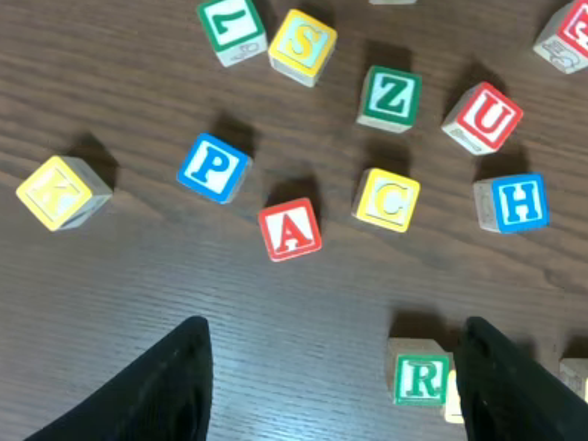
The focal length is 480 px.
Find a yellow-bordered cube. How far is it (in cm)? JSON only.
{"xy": [388, 191], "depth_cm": 27.0}
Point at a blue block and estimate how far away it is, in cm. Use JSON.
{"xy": [214, 169], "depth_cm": 26.3}
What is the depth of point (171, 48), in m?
0.294
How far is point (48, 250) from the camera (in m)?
0.286
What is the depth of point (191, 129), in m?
0.294
